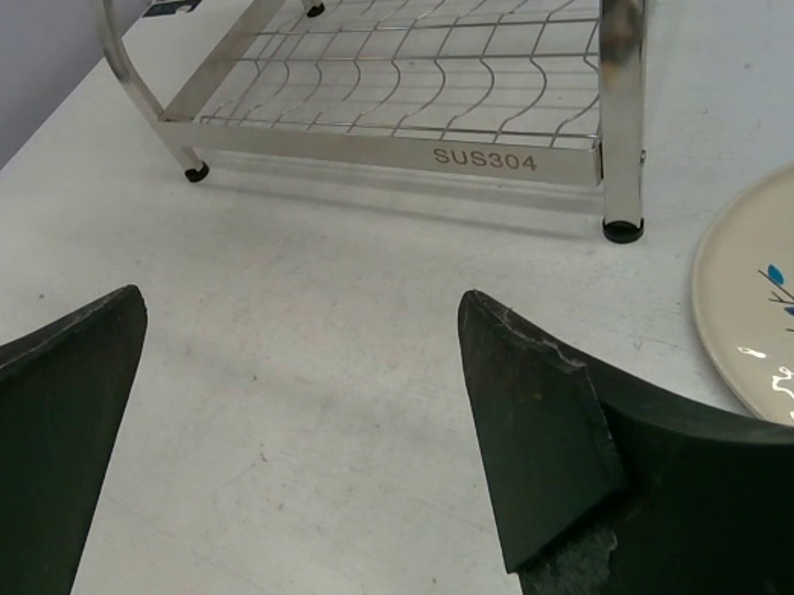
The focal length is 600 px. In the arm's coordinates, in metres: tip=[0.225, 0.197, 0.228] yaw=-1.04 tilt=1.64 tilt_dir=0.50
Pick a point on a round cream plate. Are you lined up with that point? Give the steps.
Round cream plate: pixel (752, 274)
Where the gripper would land if lowered vertically: (477, 548)
Error right in the picture ≈ 0.170 m
Error up in the picture ≈ 0.115 m
Picture right, in the arm's axes = (cos(yaw), sin(yaw)) = (cos(-1.04), sin(-1.04)) = (0.506, -0.862)
Picture up, in the arm's axes = (-sin(yaw), cos(yaw)) = (0.862, 0.506)
Move = error right × picture right + error up × picture up = 0.170 × (0.506, -0.862) + 0.115 × (0.862, 0.506) = (0.185, -0.088) m
New position = tip + move = (0.225, 0.197) + (0.185, -0.088) = (0.410, 0.109) m
Length of the move = √(0.185² + (-0.088)²) = 0.205 m
Lined up (within 0.02 m)? 0.205 ≥ 0.02, so no
